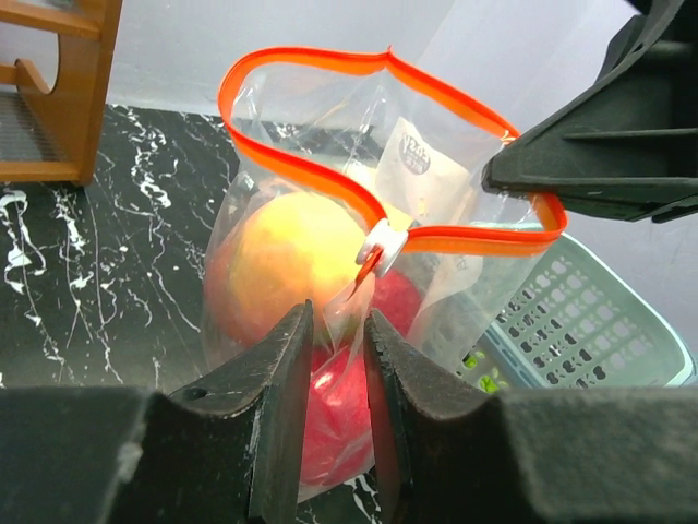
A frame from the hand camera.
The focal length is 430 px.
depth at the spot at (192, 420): 1.6 inches
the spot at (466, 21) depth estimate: 32.2 inches
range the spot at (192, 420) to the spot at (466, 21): 37.4 inches
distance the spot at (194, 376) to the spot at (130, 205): 8.0 inches
